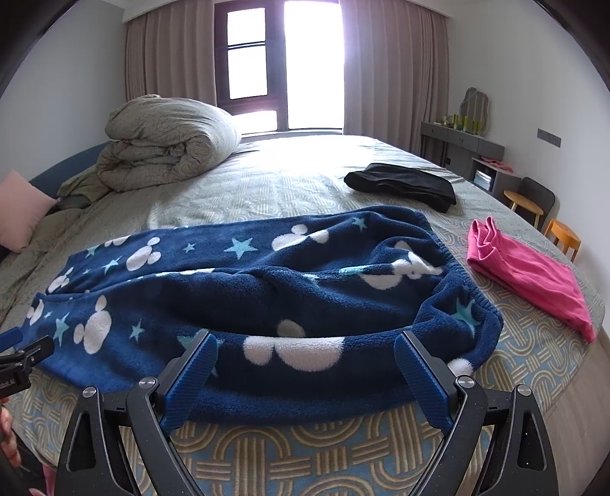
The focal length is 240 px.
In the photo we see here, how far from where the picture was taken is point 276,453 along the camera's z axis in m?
0.146

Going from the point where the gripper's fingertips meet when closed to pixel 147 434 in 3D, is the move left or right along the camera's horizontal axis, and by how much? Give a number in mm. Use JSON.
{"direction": "left", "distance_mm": 45}

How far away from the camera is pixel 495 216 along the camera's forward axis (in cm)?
47.3

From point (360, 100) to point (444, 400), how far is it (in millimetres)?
2476

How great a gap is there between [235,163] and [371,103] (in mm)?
1759

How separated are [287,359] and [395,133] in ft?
8.630

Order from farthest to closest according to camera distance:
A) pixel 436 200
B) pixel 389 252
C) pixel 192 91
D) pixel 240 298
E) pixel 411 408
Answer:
pixel 192 91
pixel 436 200
pixel 389 252
pixel 240 298
pixel 411 408

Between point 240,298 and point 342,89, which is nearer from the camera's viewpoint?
point 240,298

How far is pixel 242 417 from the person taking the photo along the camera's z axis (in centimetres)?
15.4

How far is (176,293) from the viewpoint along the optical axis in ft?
0.798

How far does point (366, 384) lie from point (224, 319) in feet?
0.503

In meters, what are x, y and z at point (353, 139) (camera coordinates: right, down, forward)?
(0.309, -0.834, 1.348)

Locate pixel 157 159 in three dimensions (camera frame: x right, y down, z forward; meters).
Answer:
(-0.629, -0.455, 0.766)

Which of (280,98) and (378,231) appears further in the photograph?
(280,98)

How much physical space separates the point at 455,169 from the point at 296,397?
2.850 m

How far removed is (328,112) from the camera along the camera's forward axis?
212.4cm

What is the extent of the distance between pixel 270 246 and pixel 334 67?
8.288 feet

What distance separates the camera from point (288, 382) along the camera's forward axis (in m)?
0.181

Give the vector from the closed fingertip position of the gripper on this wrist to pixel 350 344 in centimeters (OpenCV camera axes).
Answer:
(3.7, 2.9, 5.9)

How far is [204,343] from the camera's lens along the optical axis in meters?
0.101

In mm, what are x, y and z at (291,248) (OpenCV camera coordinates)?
(-21, -26, 331)

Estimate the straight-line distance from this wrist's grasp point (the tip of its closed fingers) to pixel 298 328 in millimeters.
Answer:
97

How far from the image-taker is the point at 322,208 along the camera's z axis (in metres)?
0.493

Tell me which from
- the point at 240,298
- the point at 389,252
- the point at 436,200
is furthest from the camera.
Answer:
the point at 436,200

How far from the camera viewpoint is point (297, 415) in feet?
0.515

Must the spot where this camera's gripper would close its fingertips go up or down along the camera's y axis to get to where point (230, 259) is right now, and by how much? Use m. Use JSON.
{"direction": "up", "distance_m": 0.048}

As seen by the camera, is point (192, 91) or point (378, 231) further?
point (192, 91)
